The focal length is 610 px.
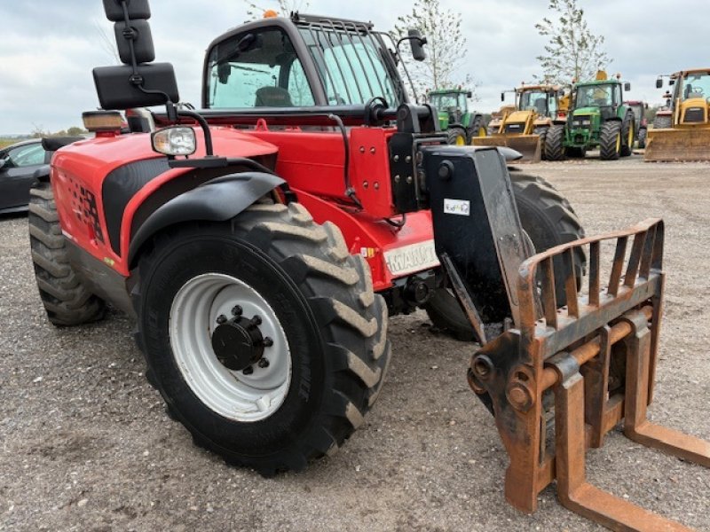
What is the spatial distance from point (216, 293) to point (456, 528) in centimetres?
140

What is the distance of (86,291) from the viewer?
173 inches

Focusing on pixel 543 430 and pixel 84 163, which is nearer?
pixel 543 430

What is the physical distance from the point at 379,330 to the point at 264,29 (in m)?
2.03

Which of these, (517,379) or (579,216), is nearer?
(517,379)

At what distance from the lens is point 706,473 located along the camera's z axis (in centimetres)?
254

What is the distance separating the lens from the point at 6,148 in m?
11.7

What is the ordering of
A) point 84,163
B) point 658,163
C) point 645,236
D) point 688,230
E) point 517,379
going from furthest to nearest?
1. point 658,163
2. point 688,230
3. point 84,163
4. point 645,236
5. point 517,379

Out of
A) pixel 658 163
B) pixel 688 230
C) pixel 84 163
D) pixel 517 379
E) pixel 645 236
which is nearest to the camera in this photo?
pixel 517 379

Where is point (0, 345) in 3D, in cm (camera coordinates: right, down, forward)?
(-258, 58, 441)

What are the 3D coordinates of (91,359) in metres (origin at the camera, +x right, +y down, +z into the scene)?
(-1.75, 0.62, 4.02)

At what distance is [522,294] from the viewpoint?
6.90 feet

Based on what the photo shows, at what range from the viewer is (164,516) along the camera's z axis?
237 cm

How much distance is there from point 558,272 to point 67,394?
2916 mm

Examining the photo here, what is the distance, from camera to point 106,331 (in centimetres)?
455

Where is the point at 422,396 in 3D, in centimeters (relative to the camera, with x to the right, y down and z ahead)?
(37, 72, 331)

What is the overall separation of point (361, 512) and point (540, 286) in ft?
4.57

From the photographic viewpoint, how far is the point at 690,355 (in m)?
3.72

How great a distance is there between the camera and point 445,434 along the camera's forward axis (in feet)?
9.54

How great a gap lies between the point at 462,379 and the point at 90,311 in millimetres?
2828

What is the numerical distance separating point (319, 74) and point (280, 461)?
199cm

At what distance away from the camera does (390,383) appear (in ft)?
11.4

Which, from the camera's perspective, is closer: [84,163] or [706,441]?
[706,441]
